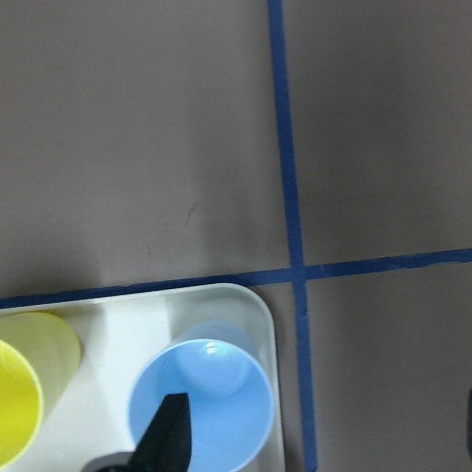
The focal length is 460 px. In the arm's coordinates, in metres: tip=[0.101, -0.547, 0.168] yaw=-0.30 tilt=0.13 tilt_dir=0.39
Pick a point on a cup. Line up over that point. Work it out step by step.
Cup: pixel (27, 353)
Going straight down, the gripper lands at: (286, 312)
Gap right in the image: about -0.145 m
Gap up in the image: about -0.002 m
Image right, in the arm's axes = (cos(yaw), sin(yaw)) = (cos(-0.30), sin(-0.30)) = (0.955, -0.296)
Image up, in the arm's axes = (-sin(yaw), cos(yaw)) = (0.296, 0.955)
Move = gap right * image right + gap up * image up = -0.145 * (0.955, -0.296) + (-0.002) * (0.296, 0.955) = (-0.139, 0.041) m
Goal = tip + move = (0.101, -0.547) + (-0.139, 0.041) = (-0.038, -0.506) m
Length of the move = sqrt((-0.139)^2 + 0.041^2) = 0.145 m
Lined up before moving (within 0.02 m)? 0.145 >= 0.02, so no
